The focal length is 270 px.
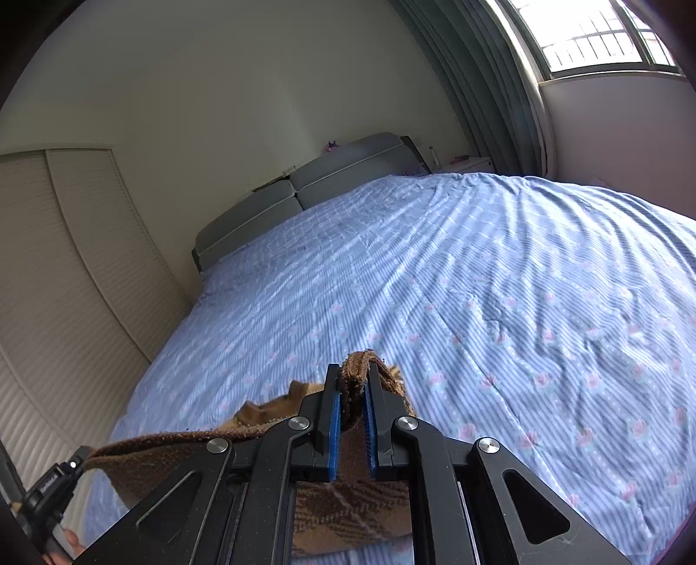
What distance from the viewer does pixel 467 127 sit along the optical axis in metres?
1.778

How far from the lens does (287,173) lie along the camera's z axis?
1.939 m

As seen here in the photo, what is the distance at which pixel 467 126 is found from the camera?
1769 millimetres

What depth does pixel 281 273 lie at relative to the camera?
0.948m

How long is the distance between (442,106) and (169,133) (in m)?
2.411

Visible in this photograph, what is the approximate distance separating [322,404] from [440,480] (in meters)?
0.049

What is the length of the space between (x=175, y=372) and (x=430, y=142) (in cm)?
236.7

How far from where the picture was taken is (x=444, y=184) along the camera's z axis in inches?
45.47

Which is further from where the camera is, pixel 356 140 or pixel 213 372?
pixel 356 140

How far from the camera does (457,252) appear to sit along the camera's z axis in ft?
1.726

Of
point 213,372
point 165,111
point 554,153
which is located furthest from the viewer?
point 165,111

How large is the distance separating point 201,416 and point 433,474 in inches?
20.77

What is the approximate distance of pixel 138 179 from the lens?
169.6cm

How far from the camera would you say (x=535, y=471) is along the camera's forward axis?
168 millimetres

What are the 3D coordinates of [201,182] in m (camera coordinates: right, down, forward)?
(-1.270, -0.979, 1.857)

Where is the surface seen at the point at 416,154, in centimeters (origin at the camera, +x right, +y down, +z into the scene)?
(48.5, -108.3, 176.3)

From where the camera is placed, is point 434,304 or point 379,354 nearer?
point 379,354

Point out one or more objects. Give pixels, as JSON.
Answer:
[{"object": "window", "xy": [596, 34]}]
